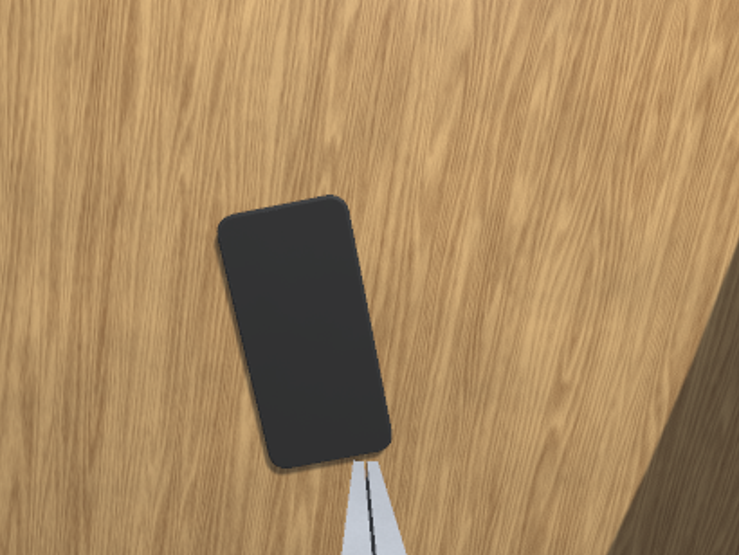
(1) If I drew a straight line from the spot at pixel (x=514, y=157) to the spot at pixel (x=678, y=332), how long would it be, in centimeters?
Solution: 13.9 cm
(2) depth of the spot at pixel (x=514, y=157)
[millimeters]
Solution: 288 mm
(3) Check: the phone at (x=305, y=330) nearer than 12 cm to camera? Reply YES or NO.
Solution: NO
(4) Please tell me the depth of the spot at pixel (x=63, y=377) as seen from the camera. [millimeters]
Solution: 292 mm
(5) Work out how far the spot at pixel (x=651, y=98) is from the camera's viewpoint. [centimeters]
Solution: 28.8 cm
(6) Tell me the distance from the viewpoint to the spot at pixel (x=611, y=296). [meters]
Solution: 0.308 m
